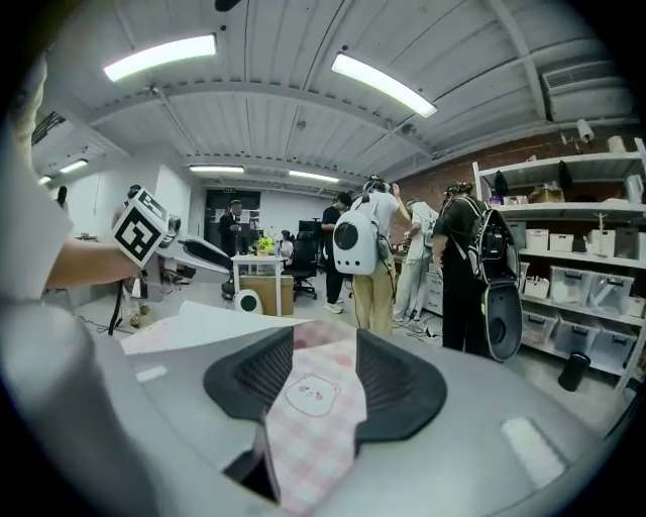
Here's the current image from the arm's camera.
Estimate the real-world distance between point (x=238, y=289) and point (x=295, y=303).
3.0 feet.
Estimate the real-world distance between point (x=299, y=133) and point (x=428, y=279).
10.4 feet.
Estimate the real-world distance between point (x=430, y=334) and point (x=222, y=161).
15.3 feet.
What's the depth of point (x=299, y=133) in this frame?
7.2 feet.
